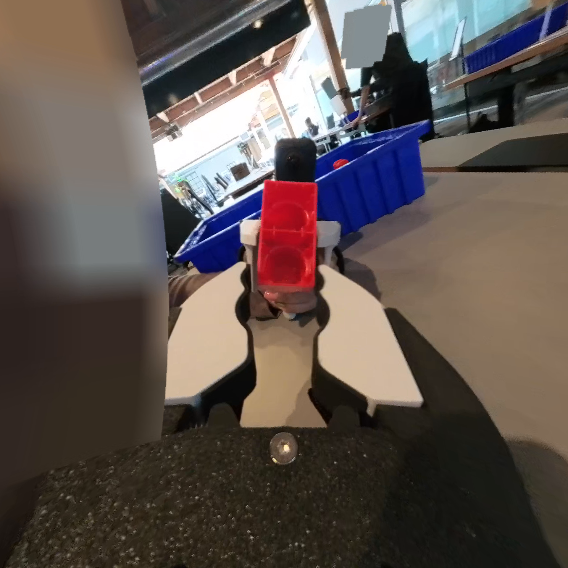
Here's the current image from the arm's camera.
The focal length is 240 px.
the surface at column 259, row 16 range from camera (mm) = 3728
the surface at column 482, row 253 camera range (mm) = 226
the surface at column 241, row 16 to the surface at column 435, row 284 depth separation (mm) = 3418
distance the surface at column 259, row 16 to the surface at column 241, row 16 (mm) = 291
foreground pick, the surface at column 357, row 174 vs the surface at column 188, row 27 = surface at column 357, row 174
